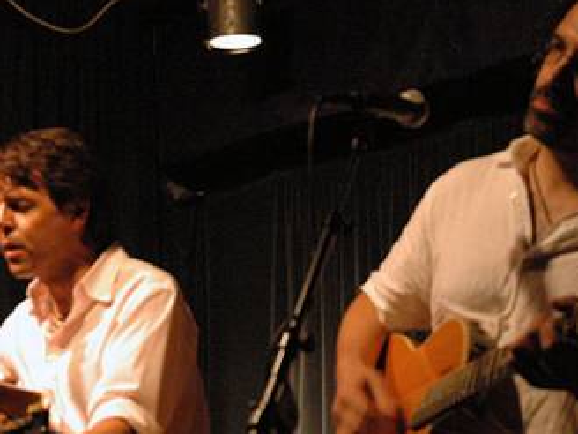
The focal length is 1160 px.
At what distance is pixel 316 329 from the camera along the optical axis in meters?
6.52

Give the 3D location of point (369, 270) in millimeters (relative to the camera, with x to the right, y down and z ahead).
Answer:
(438, 295, 6393)

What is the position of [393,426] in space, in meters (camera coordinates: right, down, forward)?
(0.24, 0.48, 2.65)

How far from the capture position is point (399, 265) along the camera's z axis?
2838 mm

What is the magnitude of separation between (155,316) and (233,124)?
11.6 ft

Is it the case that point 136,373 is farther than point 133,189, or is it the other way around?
point 133,189

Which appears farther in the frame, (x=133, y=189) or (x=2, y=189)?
(x=133, y=189)

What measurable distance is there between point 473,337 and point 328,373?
390 cm

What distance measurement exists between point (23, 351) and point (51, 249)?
348 mm

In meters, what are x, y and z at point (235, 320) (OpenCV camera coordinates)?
(-0.33, 0.63, 7.08)

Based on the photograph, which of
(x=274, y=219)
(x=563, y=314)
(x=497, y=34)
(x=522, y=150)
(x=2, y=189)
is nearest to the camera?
(x=563, y=314)

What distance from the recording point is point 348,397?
8.97ft

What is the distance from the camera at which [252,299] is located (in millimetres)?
7008

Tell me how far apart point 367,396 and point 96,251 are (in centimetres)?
122

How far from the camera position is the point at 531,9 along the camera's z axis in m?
5.24

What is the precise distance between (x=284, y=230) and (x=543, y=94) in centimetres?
437

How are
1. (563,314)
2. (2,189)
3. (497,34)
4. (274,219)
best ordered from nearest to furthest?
1. (563,314)
2. (2,189)
3. (497,34)
4. (274,219)

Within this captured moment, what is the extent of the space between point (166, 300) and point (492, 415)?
118cm

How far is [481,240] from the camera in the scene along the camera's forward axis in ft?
8.63

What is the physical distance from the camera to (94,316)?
341cm

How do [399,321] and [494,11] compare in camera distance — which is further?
[494,11]

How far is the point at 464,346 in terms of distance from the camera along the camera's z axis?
8.29 ft

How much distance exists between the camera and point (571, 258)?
8.15 feet
